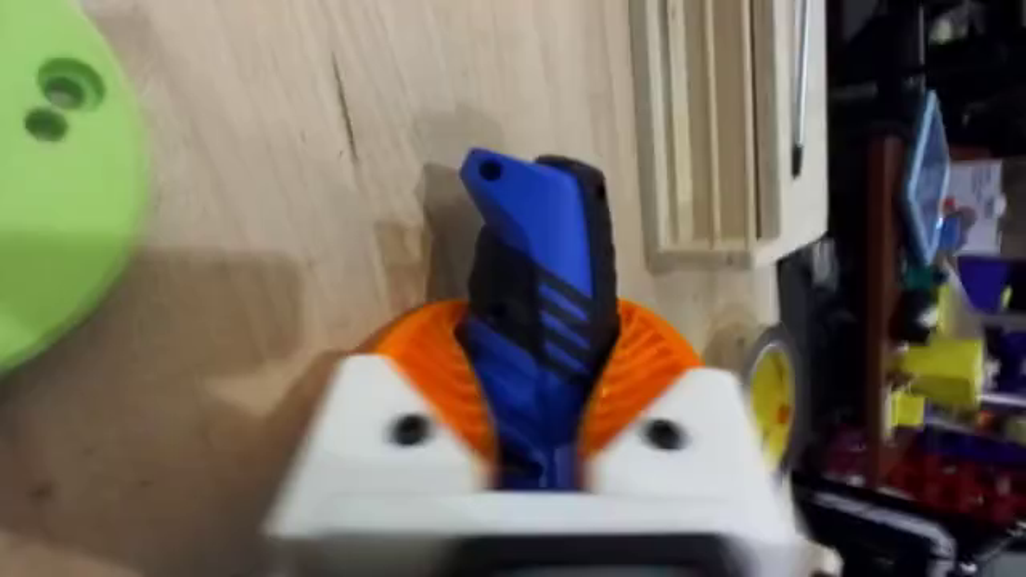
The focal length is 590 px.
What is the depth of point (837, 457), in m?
3.024
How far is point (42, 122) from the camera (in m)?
0.108
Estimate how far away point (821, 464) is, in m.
3.036
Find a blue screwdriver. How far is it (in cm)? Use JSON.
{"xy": [537, 305], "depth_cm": 17.0}
